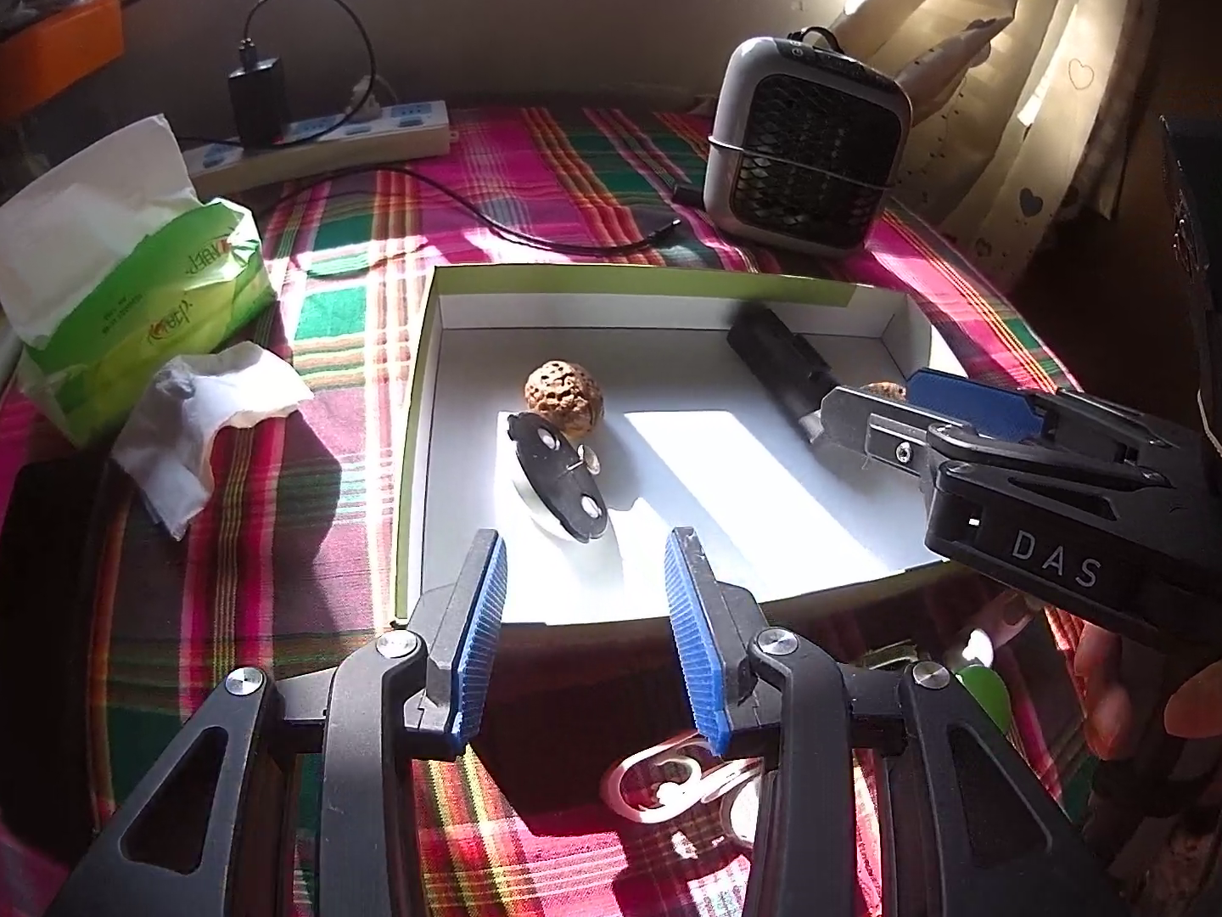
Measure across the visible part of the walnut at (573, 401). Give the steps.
Real size ≈ 3.0 cm
Edges: (532, 372), (600, 421)
Size in pixels = √((600 − 532)² + (421 − 372)²) = 84 px
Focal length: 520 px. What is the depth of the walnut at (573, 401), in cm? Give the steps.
Depth = focal length × real size ÷ size in pixels = 520 × 3.0 ÷ 84 = 18.6 cm
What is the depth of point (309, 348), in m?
0.213
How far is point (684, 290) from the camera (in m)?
0.226
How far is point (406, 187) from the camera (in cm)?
31.8
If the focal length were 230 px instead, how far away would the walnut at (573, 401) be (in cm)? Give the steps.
Depth = focal length × real size ÷ size in pixels = 230 × 3.0 ÷ 84 = 8.2 cm
